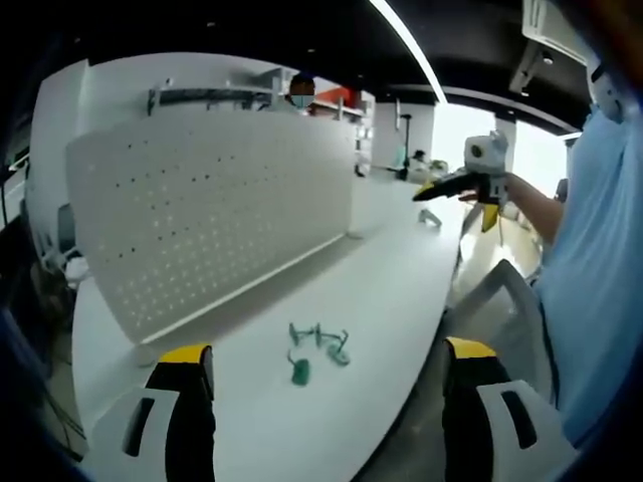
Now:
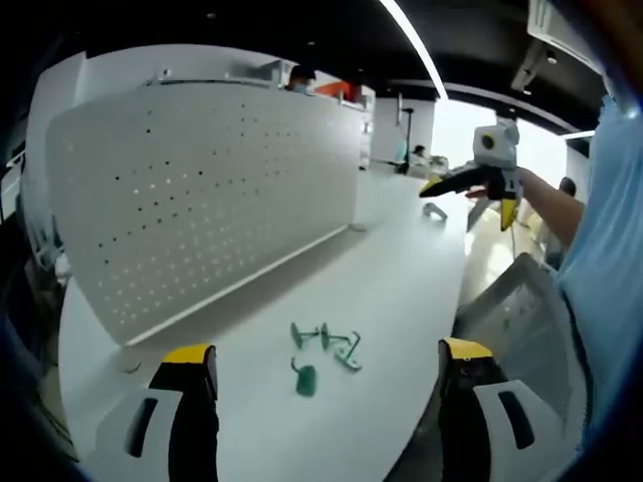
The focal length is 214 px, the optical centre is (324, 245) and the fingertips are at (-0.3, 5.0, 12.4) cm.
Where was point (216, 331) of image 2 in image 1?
[222, 331]
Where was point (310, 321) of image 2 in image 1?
[307, 321]
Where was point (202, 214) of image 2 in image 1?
[210, 227]
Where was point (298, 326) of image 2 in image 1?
[296, 326]
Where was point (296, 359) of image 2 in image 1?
[292, 353]
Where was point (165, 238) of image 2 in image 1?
[177, 248]
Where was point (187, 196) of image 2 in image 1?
[196, 211]
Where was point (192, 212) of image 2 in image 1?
[201, 225]
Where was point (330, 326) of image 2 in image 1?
[322, 326]
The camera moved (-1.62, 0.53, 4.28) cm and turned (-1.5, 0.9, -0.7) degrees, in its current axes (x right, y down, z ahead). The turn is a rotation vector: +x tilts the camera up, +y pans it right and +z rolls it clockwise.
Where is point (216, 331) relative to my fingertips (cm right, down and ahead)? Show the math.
Match in image 1: (222, 331)
Lens distortion: too large to triangulate
Estimated depth ≈ 28.9 cm
Right of the camera ≈ -17.2 cm
Down from the camera ≈ 13.8 cm
Offset = (right, down, depth) − fingertips = (-17.2, 13.8, 28.9) − (-0.3, 5.0, 12.4) = (-16.9, 8.8, 16.5) cm
Between the fingers? no
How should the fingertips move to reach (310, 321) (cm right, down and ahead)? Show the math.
Match in image 1: (307, 321)
Lens distortion: small
Corrected for the turn = (307, 321) rotated by (1.5, -0.9, 0.7) degrees = (303, 315)
Disparity in x = 303 − 310 = -7 px, too small to triangulate
Estimated depth ≈ 33.1 cm
Right of the camera ≈ -2.2 cm
Down from the camera ≈ 12.5 cm
Offset = (right, down, depth) − fingertips = (-2.2, 12.5, 33.1) − (-0.3, 5.0, 12.4) = (-1.9, 7.5, 20.7) cm
Between the fingers? no
